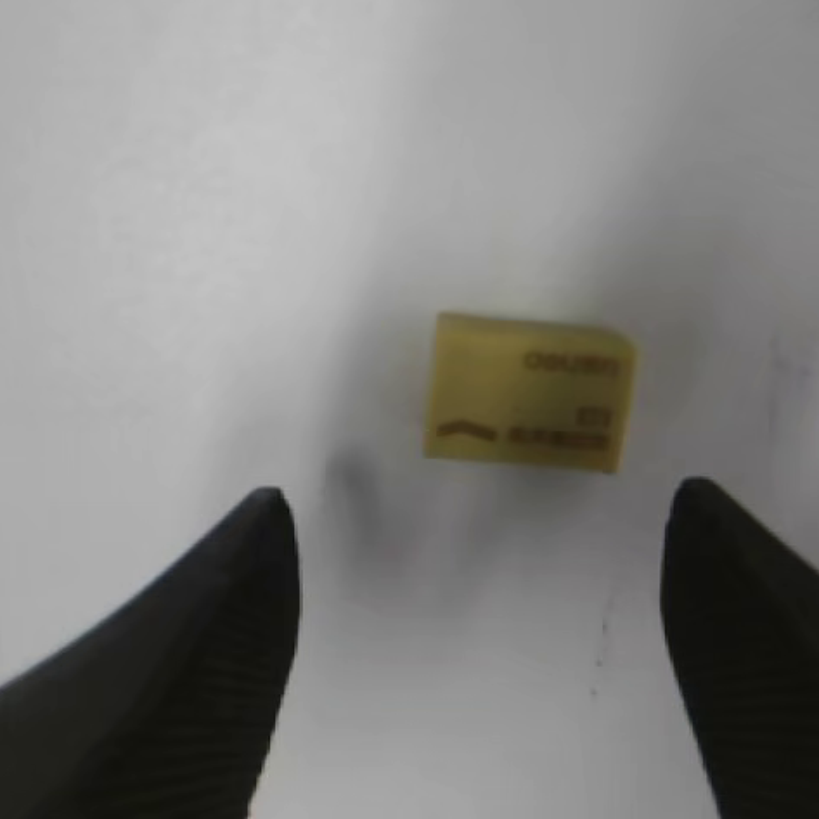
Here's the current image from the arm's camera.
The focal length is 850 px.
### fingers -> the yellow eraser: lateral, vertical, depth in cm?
0.6 cm right, 1.7 cm up and 1.6 cm forward.

